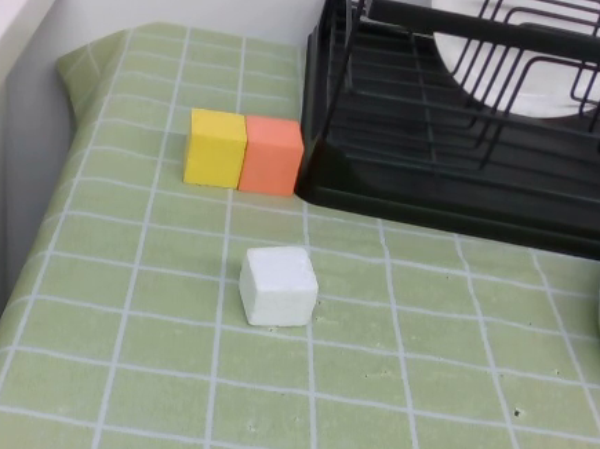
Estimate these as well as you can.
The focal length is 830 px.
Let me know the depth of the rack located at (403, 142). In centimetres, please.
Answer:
59 centimetres
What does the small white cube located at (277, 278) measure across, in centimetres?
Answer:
4 centimetres
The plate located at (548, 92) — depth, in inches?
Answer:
23 inches
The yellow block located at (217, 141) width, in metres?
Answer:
0.04 metres
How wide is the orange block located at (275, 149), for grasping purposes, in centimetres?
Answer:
4 centimetres
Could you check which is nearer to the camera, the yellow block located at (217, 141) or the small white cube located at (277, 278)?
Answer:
the small white cube
